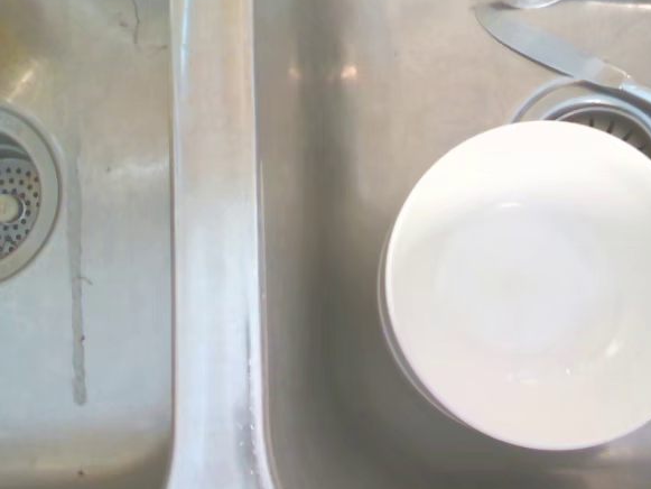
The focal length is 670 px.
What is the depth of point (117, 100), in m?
0.444
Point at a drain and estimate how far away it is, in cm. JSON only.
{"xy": [28, 173], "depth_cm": 44.2}
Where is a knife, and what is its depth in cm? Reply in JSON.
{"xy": [541, 47], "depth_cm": 44.8}
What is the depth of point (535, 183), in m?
0.350
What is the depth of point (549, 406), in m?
0.342
